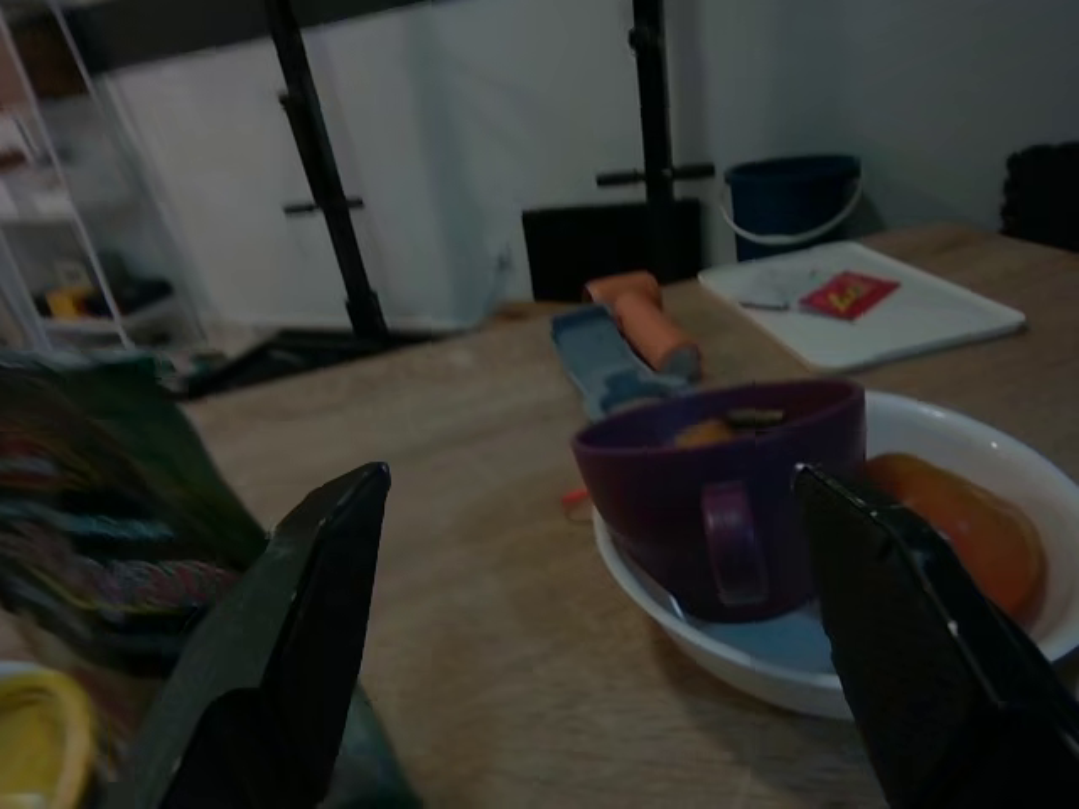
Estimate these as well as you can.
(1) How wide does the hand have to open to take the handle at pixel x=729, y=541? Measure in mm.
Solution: 13 mm
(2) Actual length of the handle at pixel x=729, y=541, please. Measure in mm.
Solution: 33 mm
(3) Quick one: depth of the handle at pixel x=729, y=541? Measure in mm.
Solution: 173 mm
